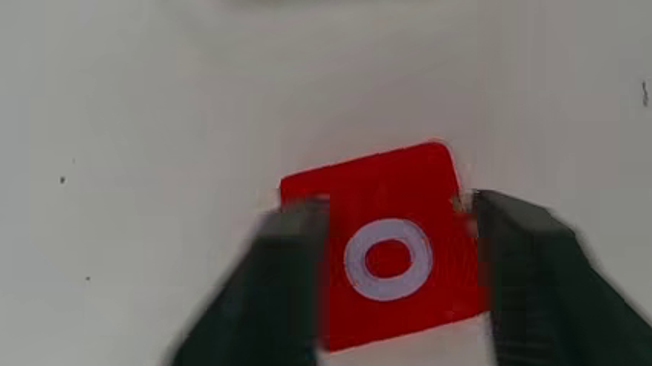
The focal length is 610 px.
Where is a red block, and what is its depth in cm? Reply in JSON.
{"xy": [401, 241], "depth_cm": 10.7}
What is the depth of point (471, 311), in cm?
10.2
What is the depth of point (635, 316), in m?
0.067
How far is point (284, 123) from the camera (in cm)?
12.7
